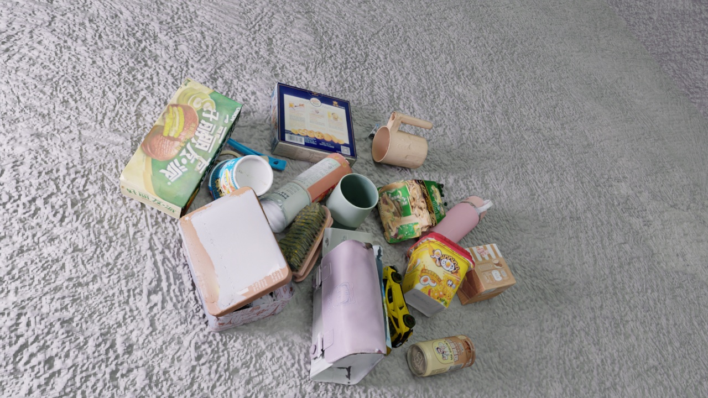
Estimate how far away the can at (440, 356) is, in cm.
90.7
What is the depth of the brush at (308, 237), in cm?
90.9
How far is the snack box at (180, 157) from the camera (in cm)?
89.8
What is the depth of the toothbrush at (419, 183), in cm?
114.4
